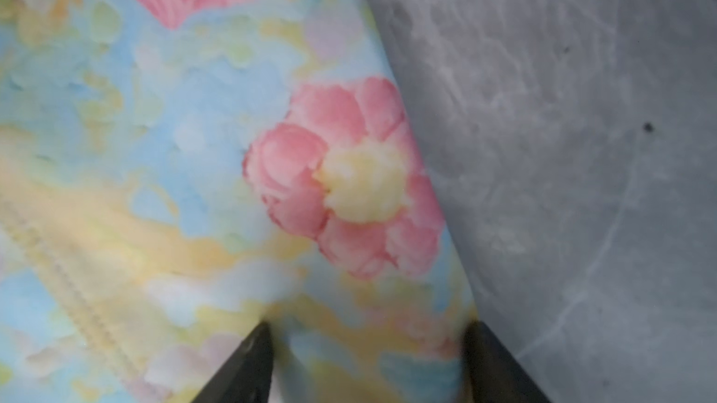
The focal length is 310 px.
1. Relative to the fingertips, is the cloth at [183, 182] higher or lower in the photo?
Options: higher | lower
higher
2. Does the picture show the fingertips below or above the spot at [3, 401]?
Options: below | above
above
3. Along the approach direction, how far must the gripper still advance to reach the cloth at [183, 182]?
0.010 m
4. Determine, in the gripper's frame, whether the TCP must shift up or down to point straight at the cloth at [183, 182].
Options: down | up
up
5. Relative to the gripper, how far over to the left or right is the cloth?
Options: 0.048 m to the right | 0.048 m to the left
0.048 m to the left
